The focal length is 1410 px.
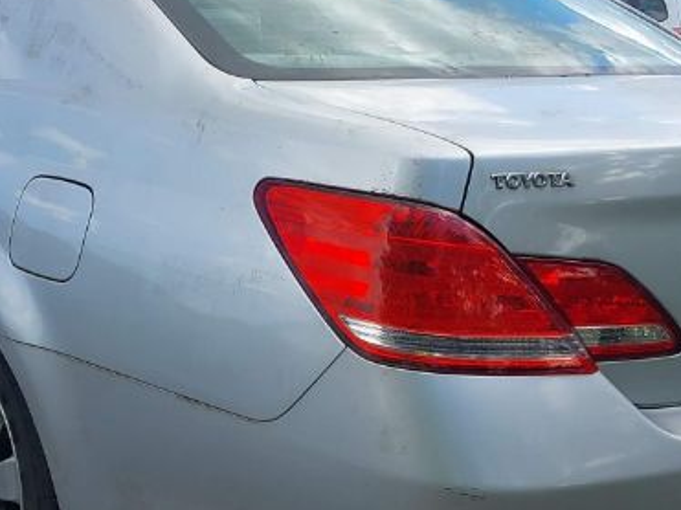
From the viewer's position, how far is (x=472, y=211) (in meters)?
2.02

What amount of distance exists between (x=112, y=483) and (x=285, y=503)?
400 mm

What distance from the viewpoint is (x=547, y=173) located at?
2.06 m

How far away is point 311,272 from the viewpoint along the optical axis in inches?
80.8

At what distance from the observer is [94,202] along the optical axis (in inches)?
94.4

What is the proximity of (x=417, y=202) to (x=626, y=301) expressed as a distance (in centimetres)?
36

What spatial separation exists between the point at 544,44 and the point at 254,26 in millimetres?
664

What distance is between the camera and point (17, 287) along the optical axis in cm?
251

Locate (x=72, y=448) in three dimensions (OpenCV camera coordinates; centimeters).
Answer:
(-46, 33, 241)

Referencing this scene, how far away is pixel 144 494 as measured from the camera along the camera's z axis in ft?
7.52

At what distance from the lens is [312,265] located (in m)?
2.06

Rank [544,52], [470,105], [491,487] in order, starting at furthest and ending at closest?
[544,52]
[470,105]
[491,487]

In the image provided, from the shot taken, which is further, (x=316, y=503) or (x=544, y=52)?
(x=544, y=52)

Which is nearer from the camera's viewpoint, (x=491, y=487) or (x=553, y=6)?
(x=491, y=487)

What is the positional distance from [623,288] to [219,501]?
692 mm

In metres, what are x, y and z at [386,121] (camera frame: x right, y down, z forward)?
(0.07, -0.20, 2.16)

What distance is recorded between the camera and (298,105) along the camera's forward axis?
7.45 ft

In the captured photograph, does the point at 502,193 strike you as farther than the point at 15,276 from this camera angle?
No

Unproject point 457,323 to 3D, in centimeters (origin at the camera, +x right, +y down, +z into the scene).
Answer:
(17, 10, 200)

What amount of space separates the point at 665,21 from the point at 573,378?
59.3 feet

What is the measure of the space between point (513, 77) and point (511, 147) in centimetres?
61

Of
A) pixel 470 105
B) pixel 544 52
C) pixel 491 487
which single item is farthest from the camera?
pixel 544 52

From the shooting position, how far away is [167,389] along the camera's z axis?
2212 millimetres
